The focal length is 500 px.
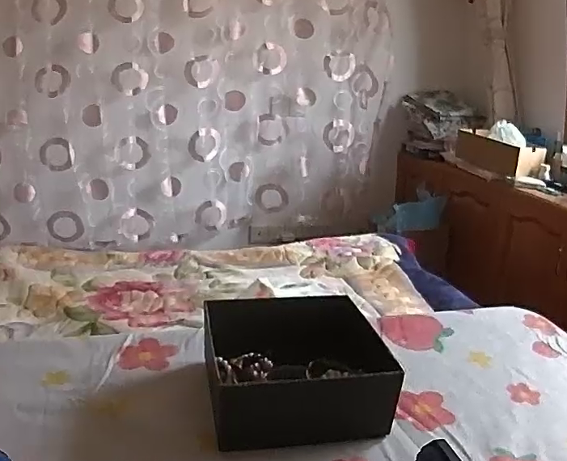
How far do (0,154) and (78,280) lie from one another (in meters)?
1.01

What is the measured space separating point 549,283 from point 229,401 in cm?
155.0

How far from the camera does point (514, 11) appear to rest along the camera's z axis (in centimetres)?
202.8

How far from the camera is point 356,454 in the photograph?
31.1cm

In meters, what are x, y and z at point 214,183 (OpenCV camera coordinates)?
(-0.300, -0.208, 2.190)

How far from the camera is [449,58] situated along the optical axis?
7.799 feet

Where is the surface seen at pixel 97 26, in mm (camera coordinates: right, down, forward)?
(-733, -876, 1848)

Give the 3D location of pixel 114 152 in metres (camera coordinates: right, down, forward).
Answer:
(-0.702, -0.345, 2.009)

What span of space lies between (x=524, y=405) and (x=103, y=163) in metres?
1.95

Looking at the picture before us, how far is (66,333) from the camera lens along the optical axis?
3.136ft

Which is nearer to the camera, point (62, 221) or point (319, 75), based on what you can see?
point (62, 221)

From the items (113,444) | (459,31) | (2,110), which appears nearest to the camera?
(113,444)

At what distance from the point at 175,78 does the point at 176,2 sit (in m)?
0.34

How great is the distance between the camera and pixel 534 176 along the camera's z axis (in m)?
1.80

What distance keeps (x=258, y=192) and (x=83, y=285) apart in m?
1.17

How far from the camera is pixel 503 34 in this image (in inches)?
80.15

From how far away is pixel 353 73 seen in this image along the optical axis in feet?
7.29

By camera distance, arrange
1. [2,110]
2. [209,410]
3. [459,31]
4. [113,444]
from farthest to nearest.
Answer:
[459,31] → [2,110] → [209,410] → [113,444]

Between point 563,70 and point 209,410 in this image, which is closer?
point 209,410

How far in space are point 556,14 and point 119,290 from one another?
6.793 ft

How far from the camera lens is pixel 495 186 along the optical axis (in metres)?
1.79

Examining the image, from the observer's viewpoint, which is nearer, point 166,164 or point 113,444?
point 113,444

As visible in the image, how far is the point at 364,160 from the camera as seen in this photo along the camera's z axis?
235.2 centimetres
